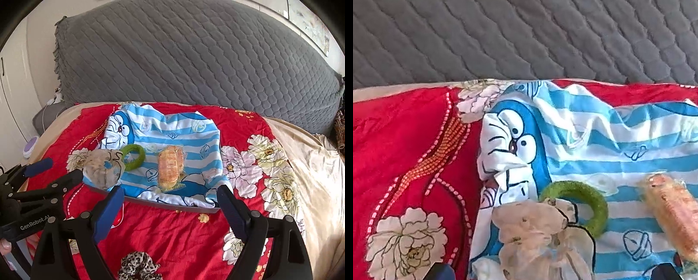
How much distance separates the camera from the blue-striped cartoon cloth near (663, 145) in cm? Digits only. 34.6
How far is the beige scrunchie near (543, 257) located from the wrapped snack near (680, 218) in cm? Digits only. 12.8
Which is nearer to the camera, would you say: the wrapped snack near (680, 218) or the spot at (548, 50)? wrapped snack near (680, 218)
Which is nearest the camera out of the spot at (594, 185) and the beige scrunchie near (543, 257)? beige scrunchie near (543, 257)
